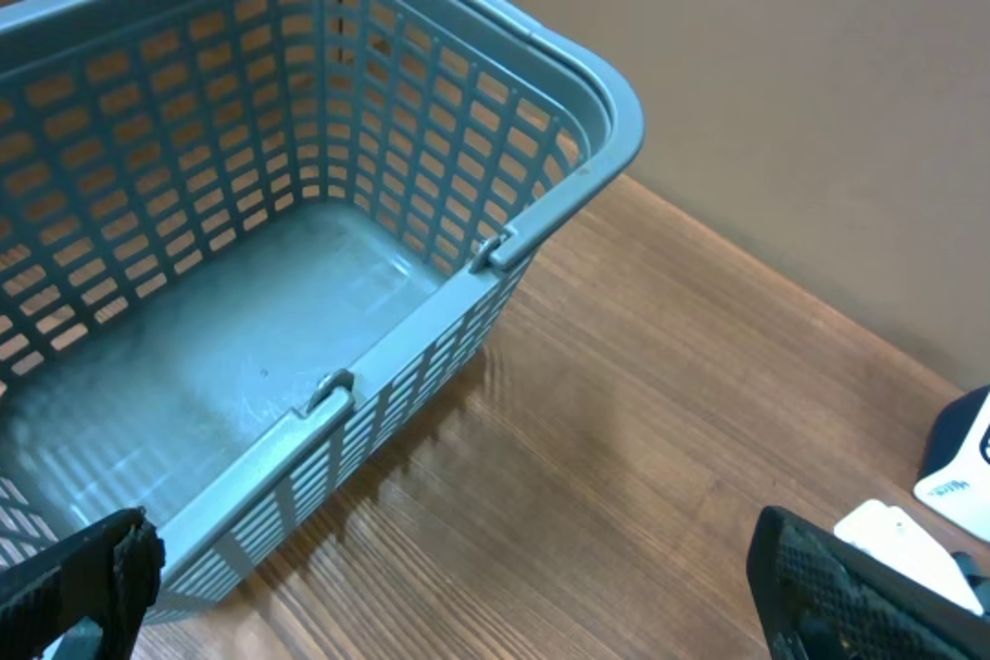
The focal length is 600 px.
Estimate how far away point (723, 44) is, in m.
0.59
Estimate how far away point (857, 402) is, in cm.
60.8
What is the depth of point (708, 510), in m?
0.52
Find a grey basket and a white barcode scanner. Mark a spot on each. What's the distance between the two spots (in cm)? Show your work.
Grey basket: at (219, 200), depth ≈ 50.3 cm
White barcode scanner: at (976, 486), depth ≈ 51.3 cm
Offset in the image plane ≈ 70.0 cm
Depth offset = 51.3 − 50.3 = 1.0 cm
Total distance = √(offset in the image plane² + depth offset²) = √(70.0² + 1.0²) = 70.0 cm
